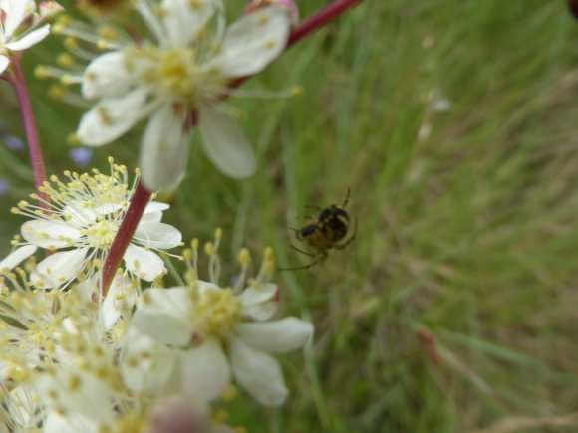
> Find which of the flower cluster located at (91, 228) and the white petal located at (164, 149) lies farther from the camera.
The flower cluster is more distant.
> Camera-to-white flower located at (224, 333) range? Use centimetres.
Roughly 8.0 cm.
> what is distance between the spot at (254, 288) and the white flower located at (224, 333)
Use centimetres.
They're about 0.5 cm apart.
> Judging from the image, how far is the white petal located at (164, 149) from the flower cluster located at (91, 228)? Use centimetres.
Straight line: 2.7 cm.
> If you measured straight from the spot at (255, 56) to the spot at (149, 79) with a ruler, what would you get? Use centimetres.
Close to 0.9 cm.
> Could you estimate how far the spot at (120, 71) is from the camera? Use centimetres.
I'd estimate 7.5 cm.
